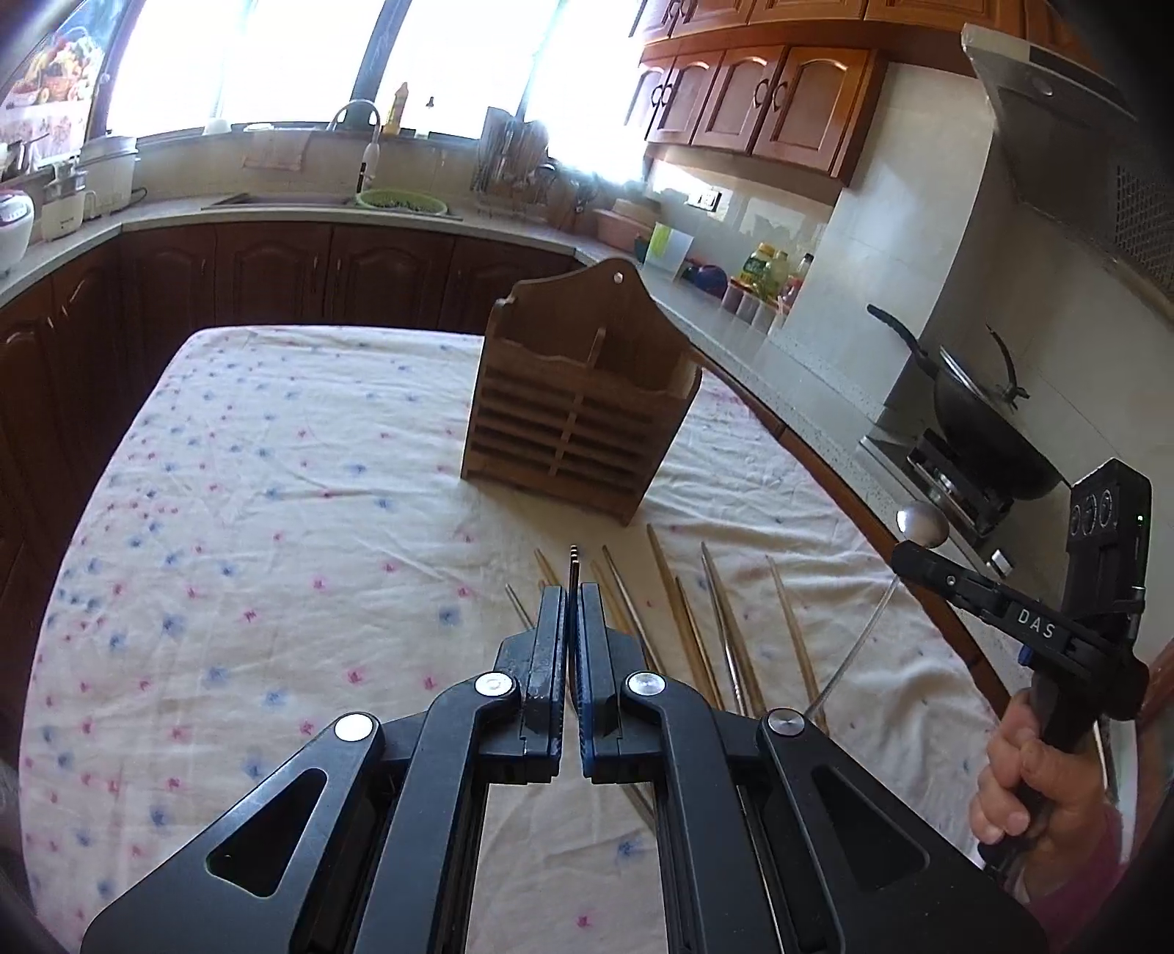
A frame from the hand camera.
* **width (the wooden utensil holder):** 0.145 m
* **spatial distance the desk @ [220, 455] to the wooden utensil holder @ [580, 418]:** 0.277 m
